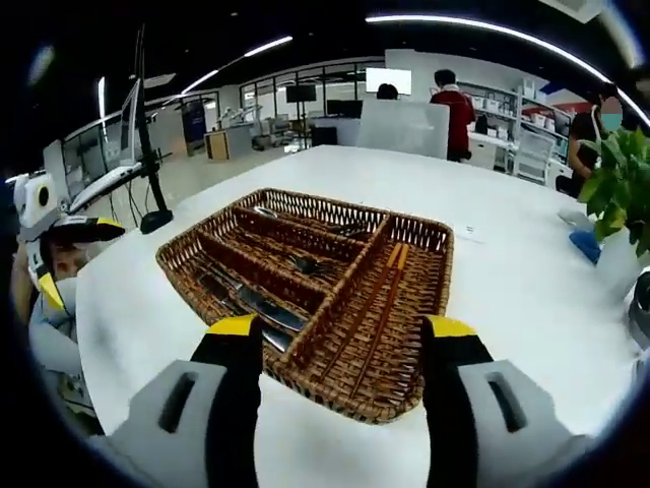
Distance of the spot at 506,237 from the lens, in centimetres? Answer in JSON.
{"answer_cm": 31.9}
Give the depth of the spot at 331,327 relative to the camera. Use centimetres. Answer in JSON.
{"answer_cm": 19.6}
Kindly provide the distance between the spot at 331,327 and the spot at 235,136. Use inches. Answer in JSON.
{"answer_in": 195.3}
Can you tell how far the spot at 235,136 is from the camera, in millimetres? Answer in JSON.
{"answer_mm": 4094}
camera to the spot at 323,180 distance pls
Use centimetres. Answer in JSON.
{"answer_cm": 57.9}
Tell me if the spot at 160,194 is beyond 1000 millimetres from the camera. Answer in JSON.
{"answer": false}
